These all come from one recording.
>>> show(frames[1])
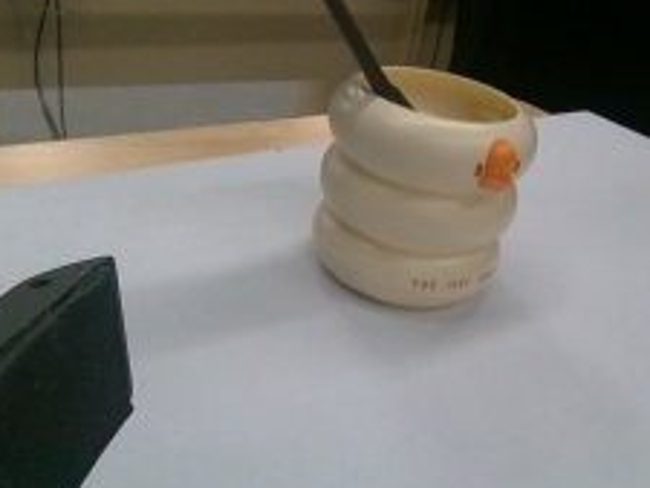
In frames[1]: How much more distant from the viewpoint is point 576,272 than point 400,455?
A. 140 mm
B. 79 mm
A

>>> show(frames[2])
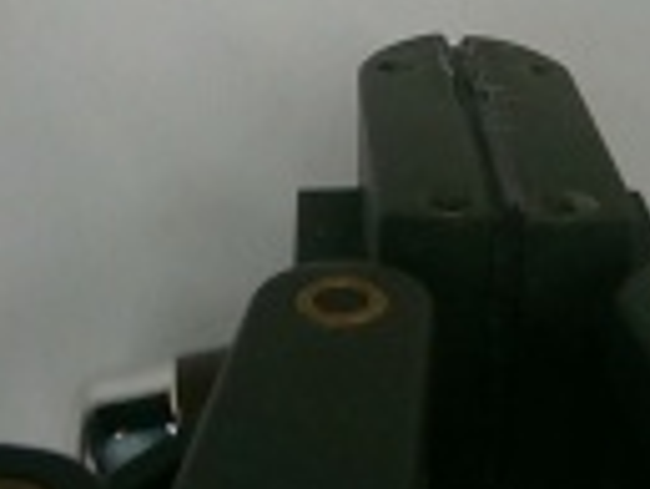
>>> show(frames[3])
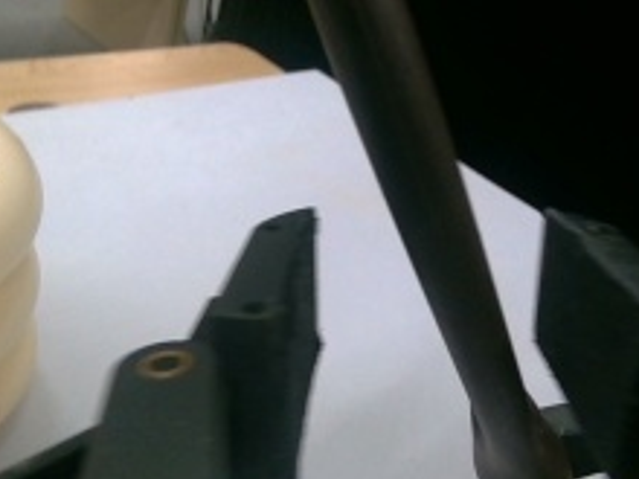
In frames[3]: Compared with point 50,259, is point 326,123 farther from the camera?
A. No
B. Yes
B

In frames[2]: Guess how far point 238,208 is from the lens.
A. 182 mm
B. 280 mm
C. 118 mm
C

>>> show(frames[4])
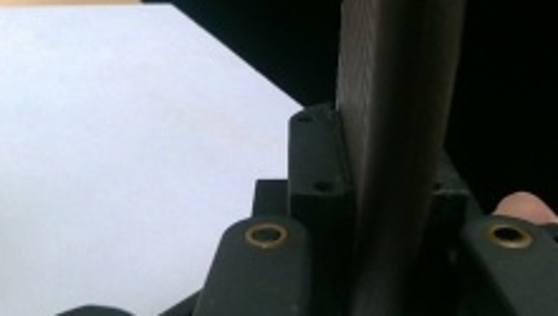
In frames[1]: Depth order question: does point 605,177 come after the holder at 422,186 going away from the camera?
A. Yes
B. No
A

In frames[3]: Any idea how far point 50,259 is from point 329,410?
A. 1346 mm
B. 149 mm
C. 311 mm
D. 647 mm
B

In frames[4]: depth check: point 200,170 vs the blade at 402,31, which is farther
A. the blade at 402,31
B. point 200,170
B

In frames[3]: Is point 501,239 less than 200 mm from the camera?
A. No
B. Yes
A

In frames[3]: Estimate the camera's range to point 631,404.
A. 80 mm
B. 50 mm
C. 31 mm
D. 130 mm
A

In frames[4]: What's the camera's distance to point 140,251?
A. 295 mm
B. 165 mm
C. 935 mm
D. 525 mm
A

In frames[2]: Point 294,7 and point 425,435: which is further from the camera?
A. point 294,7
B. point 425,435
A

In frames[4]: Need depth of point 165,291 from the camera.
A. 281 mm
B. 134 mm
A

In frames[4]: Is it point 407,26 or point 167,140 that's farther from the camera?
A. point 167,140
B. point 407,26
A

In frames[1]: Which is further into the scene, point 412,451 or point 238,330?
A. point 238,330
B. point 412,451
A

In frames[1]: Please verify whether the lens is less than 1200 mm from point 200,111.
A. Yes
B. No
B

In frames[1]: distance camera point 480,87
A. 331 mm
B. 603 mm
A

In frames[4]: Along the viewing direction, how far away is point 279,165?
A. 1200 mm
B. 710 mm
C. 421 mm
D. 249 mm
C

